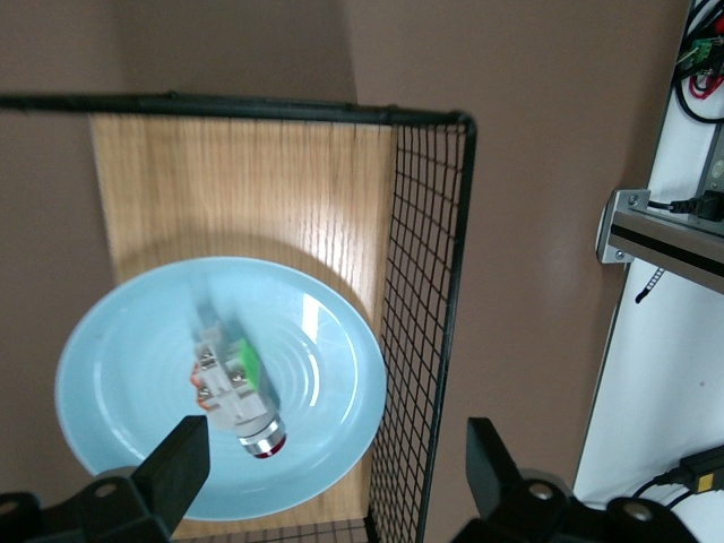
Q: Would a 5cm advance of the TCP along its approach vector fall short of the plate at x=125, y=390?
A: yes
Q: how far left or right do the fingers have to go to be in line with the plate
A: left 13.3cm
